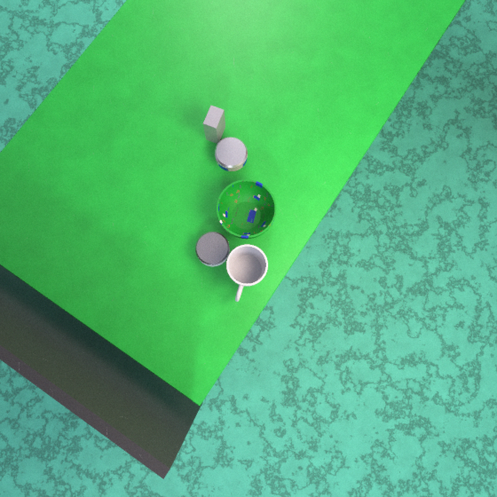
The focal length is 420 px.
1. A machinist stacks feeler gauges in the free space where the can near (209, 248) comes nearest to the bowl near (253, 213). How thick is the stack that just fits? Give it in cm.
1.5
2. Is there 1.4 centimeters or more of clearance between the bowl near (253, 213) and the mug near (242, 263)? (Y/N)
Y.
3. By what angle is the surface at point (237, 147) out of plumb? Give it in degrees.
90
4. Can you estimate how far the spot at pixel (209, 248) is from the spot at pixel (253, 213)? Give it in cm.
15.1
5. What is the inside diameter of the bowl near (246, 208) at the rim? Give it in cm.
13.7
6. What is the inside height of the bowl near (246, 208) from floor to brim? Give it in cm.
6.9
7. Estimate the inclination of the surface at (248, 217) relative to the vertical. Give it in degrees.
90
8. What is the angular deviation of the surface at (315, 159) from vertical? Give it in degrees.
90
